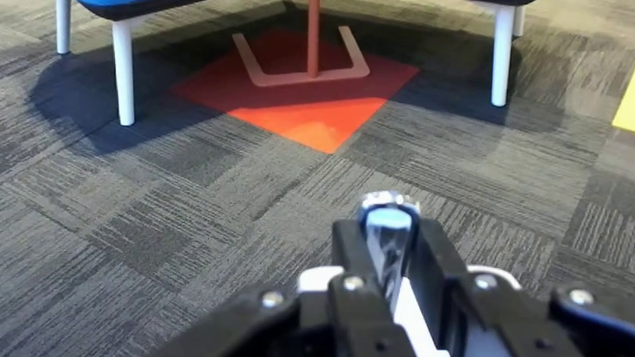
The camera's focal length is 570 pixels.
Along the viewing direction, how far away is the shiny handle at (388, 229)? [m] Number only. 0.16
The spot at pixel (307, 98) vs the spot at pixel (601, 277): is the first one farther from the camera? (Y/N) Y.
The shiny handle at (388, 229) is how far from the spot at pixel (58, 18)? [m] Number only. 2.13
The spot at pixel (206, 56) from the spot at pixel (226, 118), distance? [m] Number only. 0.43
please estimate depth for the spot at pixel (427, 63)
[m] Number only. 2.14
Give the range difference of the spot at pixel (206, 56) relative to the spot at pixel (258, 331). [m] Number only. 1.99
